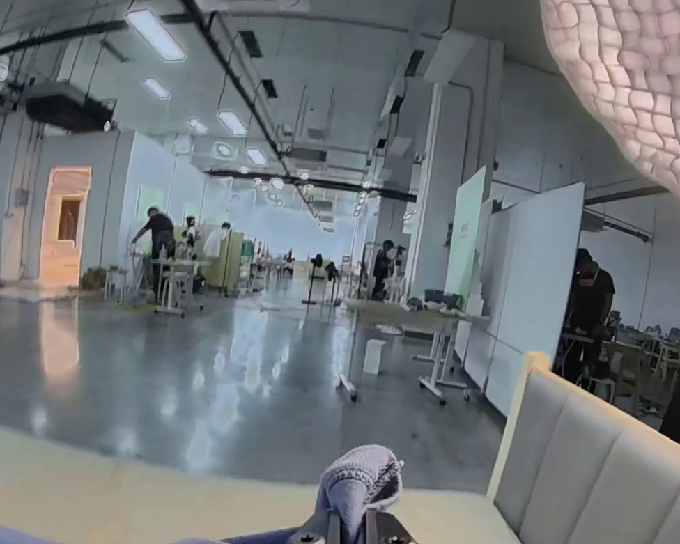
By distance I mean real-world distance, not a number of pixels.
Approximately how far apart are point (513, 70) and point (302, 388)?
6.294m

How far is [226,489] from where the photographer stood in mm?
765

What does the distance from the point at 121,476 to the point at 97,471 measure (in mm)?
63

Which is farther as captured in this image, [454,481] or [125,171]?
[125,171]

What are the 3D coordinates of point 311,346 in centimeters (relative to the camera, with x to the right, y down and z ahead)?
(-33.7, 85.2, 449.3)

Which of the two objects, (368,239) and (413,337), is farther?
(368,239)

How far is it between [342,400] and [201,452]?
129.2 cm

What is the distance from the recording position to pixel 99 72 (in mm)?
5906

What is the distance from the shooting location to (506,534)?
67.1 cm

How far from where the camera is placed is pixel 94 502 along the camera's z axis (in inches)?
23.95

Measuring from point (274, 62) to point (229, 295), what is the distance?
14.549ft

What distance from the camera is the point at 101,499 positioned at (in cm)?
62.6

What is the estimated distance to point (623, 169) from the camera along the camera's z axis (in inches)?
263.83

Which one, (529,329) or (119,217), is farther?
(119,217)

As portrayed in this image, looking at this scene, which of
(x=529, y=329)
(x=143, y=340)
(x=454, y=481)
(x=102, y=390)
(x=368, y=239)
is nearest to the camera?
(x=454, y=481)

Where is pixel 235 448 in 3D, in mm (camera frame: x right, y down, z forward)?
(-564, 907, 1888)

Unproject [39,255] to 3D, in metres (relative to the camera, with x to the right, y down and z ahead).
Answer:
(-5.544, -0.578, 6.038)

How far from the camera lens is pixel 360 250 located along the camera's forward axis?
710.1 cm

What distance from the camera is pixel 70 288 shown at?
6006 mm

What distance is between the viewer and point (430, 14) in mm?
4832

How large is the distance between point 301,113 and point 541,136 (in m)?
4.604

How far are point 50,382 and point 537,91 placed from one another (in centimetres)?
794.4

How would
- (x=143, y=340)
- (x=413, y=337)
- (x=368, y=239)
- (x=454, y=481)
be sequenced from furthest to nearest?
(x=368, y=239) > (x=413, y=337) > (x=143, y=340) > (x=454, y=481)
